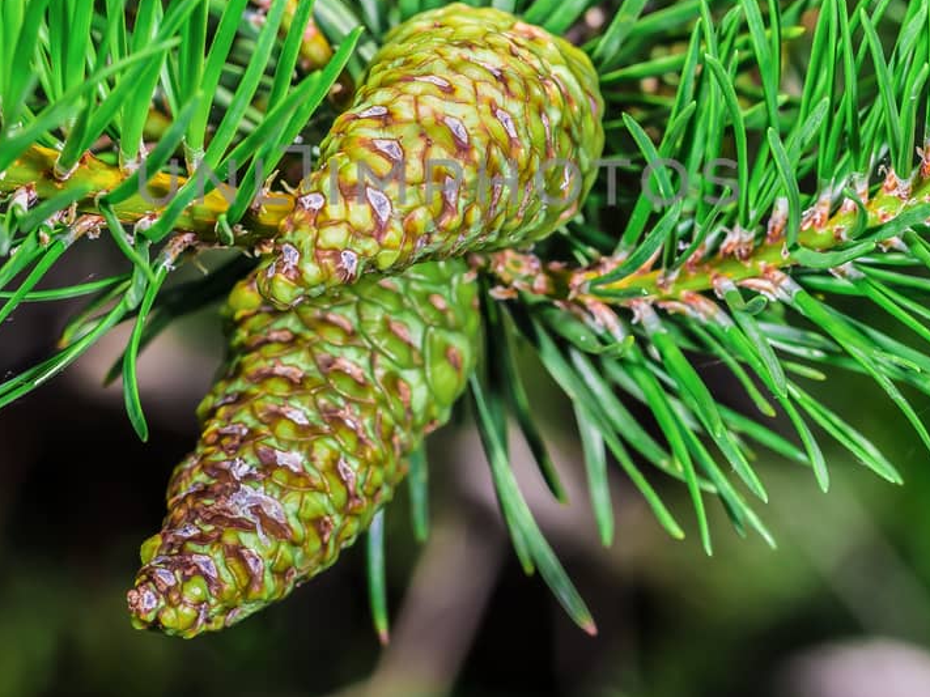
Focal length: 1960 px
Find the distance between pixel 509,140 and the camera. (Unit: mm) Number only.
160

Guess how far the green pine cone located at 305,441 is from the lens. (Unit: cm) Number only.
16.4

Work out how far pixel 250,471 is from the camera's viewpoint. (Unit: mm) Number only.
161

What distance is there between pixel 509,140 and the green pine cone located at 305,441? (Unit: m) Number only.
0.031

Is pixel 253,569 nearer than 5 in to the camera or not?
no

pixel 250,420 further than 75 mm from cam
yes

